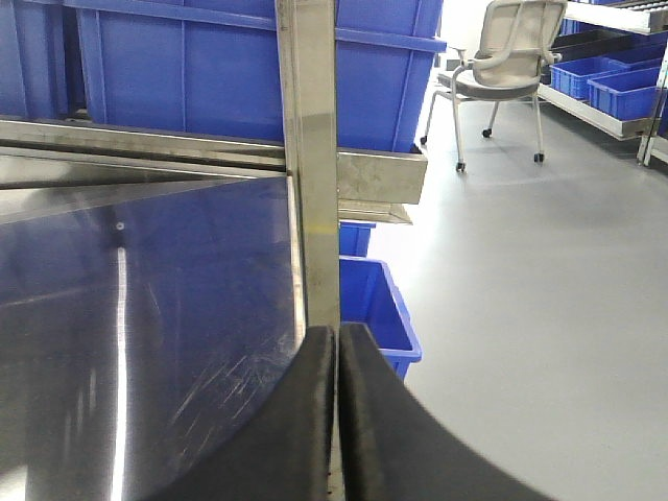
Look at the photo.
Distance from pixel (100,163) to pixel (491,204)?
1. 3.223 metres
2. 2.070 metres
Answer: 2
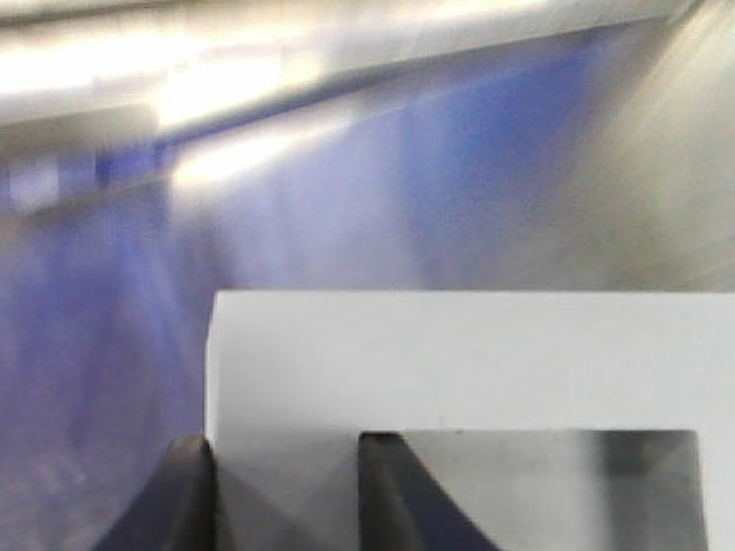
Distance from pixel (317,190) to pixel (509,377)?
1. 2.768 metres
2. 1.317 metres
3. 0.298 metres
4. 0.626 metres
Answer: 3
